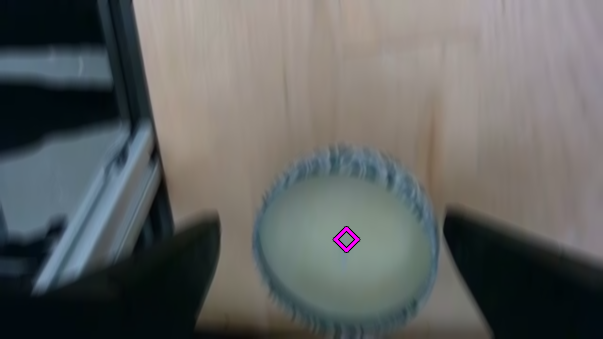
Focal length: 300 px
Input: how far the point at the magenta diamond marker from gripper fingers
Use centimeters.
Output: approx. 0.9 cm
